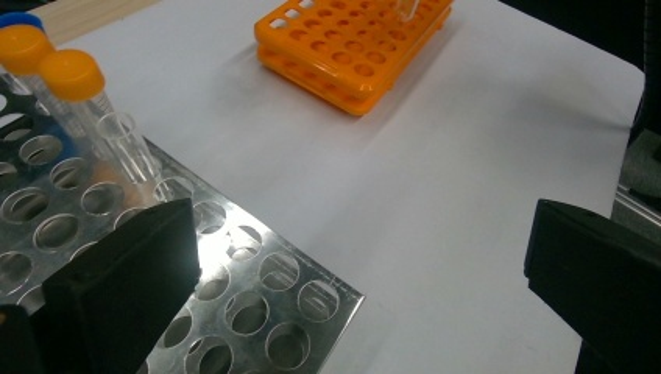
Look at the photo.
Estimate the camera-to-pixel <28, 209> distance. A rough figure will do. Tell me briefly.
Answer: It's roughly 16 cm from the lens.
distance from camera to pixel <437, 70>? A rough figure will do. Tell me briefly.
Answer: 38 cm or so.
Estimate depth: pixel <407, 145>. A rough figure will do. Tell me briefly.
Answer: It's 32 cm away.
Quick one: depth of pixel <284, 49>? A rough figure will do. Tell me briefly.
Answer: Close to 29 cm.
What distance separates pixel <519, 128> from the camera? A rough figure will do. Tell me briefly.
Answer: Close to 35 cm.
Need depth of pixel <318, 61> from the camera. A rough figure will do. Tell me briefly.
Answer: 29 cm.
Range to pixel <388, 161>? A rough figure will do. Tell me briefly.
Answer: Somewhere near 30 cm.
